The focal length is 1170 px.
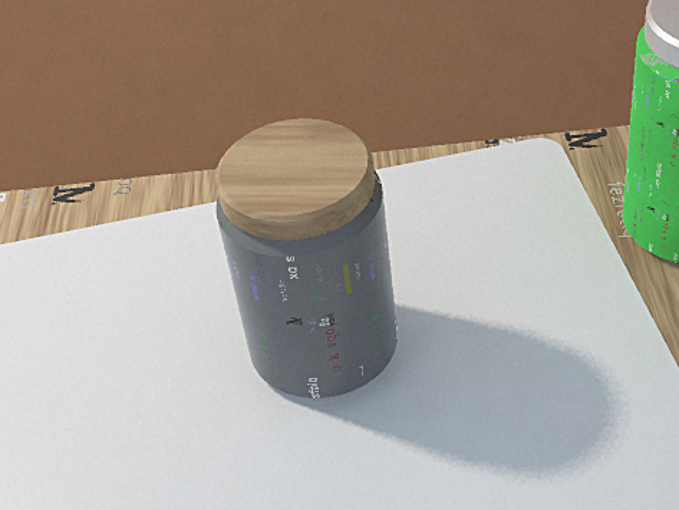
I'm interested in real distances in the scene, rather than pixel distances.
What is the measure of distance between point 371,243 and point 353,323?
1.73 inches

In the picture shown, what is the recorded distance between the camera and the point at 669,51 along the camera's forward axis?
0.546 metres

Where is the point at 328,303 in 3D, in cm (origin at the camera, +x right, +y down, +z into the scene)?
(-0.5, 2.2, 53.6)

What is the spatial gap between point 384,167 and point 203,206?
0.113 m

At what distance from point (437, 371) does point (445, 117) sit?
575 mm

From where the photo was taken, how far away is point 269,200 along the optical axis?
1.677ft

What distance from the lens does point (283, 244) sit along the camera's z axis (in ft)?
1.685

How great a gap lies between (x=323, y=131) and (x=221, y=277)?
0.486ft

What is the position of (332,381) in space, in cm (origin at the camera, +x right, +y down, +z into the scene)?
(-0.4, 6.2, 57.3)

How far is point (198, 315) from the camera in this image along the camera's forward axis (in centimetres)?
63.9

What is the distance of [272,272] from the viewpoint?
0.523 m

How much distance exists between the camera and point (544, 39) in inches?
42.30

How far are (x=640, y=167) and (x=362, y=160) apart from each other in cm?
16.6

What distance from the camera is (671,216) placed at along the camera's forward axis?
60.4cm

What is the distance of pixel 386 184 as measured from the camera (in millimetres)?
701

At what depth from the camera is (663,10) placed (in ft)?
1.835

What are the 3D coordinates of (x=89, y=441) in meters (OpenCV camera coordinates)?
(-0.125, 0.093, 0.584)
